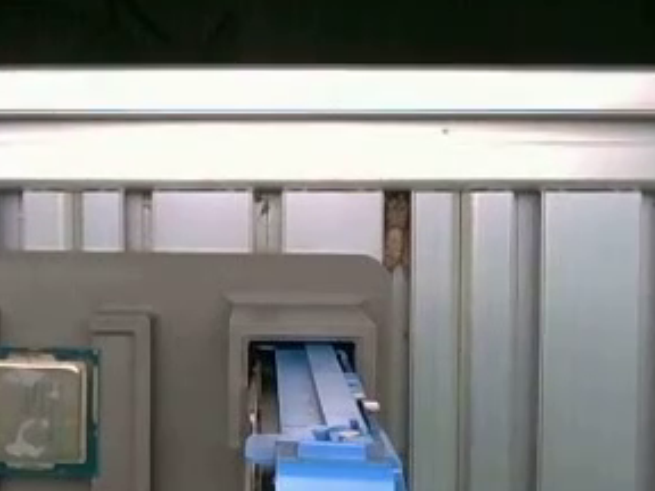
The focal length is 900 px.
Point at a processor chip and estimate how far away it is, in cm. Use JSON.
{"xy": [35, 423], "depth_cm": 26.0}
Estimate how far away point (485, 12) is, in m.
1.105
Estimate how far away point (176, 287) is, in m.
0.272
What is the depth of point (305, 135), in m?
0.279
